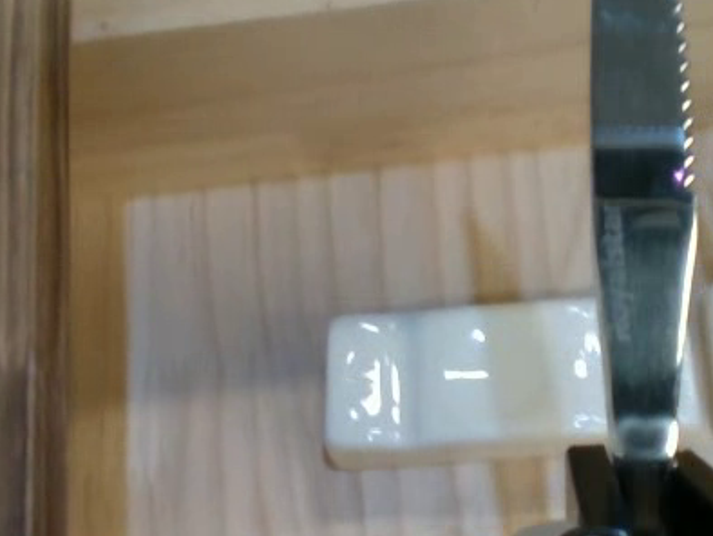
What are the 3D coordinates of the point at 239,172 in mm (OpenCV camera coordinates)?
(-36, -30, 350)

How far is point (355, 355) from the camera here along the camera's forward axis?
0.31 m

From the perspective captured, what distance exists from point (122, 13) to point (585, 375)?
0.502ft

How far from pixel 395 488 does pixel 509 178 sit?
10.2 cm

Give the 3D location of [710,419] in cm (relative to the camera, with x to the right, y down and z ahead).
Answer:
(10.0, 4.3, 30.3)

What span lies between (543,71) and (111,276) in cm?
15.1

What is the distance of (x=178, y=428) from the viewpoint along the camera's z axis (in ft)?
1.10

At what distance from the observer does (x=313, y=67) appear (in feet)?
0.97

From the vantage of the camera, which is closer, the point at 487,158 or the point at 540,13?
the point at 540,13

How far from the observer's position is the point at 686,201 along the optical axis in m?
0.17

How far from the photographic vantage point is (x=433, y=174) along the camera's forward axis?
0.35 meters

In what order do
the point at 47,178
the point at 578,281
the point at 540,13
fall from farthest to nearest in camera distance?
the point at 578,281, the point at 540,13, the point at 47,178

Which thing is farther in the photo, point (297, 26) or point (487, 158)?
point (487, 158)

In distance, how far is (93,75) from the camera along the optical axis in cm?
29.6

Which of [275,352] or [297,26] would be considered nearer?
[297,26]

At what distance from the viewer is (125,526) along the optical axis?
0.33 metres

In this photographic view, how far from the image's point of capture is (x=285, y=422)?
1.083 ft

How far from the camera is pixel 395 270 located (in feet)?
1.11

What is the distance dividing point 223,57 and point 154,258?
3.48 inches

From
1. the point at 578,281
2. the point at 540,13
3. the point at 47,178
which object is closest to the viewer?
the point at 47,178

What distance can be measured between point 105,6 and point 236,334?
0.11 m

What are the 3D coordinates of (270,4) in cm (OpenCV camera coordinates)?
(-2.1, -6.4, 27.5)

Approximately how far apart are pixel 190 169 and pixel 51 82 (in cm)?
8.9
